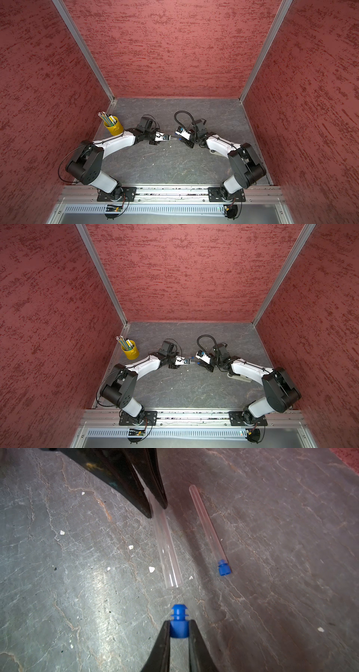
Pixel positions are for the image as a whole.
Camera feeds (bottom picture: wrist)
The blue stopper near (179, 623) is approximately 0.5 in in width.
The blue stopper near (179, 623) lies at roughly 3.5 in from the camera.
